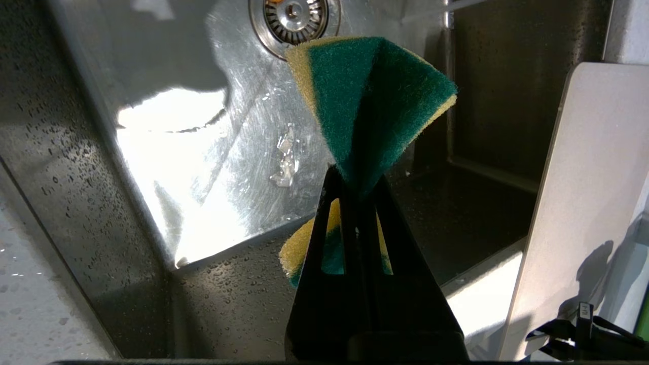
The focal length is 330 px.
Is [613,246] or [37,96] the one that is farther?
[613,246]

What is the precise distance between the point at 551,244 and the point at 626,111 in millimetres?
167

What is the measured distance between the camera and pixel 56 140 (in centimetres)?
21.4

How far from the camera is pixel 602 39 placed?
0.343 meters

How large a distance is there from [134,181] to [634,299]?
2.757ft

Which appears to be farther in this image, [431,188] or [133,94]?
[431,188]

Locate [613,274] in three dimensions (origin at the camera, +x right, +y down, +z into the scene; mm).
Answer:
(443, 135, 502)

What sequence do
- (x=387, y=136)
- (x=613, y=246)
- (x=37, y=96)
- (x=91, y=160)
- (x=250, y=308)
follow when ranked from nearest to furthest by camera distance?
(x=387, y=136)
(x=37, y=96)
(x=91, y=160)
(x=250, y=308)
(x=613, y=246)

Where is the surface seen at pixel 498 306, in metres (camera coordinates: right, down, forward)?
(0.194, 0.134, 0.368)

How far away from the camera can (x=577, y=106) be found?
0.315 meters

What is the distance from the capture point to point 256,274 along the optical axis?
39.4 centimetres

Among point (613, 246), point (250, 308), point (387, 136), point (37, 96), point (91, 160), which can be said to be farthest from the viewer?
point (613, 246)

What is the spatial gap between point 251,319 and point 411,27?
43.2 cm

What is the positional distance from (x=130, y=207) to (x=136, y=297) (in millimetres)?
122

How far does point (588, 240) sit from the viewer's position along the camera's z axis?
0.418m

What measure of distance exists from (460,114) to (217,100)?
0.369 m

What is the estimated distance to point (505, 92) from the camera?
451 millimetres

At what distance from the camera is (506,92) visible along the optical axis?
44.9 cm

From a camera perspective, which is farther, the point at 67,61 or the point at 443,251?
the point at 443,251

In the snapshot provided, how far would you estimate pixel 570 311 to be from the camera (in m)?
0.465

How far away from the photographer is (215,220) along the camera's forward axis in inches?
16.24

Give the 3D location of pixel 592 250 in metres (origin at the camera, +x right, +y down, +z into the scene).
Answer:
(0.356, 0.085, 0.435)

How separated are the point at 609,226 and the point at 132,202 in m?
0.598
